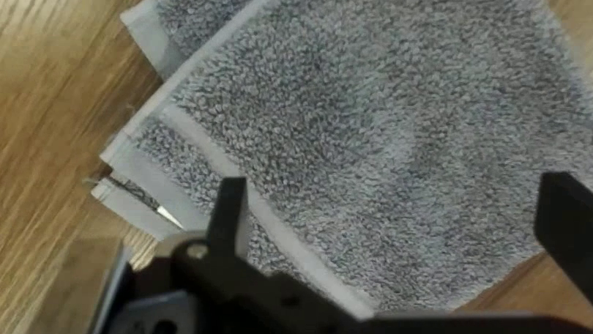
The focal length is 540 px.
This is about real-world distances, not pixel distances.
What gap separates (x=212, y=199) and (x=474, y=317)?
0.537ft

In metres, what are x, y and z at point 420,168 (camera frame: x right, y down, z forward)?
(0.055, 0.001, 0.238)

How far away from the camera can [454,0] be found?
0.21 metres

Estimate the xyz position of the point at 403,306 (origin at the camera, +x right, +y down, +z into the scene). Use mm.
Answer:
(53, 69, 271)

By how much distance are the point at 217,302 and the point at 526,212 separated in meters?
0.19

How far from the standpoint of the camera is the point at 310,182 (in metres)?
0.24

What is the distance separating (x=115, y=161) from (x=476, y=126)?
156mm

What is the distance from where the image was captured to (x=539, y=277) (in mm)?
277

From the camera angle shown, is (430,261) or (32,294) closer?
(430,261)

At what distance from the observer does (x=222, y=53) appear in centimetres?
20.8

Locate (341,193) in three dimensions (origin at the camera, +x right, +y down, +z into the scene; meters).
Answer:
(0.020, 0.012, 0.243)

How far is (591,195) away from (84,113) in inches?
7.85

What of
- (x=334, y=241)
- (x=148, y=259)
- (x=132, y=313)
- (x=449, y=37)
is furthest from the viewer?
(x=148, y=259)

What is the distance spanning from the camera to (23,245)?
273 mm

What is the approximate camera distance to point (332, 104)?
222mm

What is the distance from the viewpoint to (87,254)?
110 mm

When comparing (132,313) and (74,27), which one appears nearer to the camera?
(132,313)

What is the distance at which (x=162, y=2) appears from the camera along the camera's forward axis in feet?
0.69

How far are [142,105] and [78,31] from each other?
1.57 inches

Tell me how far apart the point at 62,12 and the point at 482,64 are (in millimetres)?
172

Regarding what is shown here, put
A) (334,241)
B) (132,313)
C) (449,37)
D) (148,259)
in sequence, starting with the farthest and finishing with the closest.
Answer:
(148,259)
(334,241)
(449,37)
(132,313)

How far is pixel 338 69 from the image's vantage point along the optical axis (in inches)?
8.46
